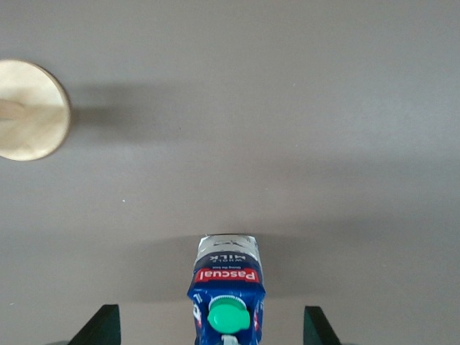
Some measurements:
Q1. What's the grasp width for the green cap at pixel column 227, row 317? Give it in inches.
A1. approx. 1.3 inches

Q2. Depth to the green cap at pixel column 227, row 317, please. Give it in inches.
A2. approx. 10.4 inches

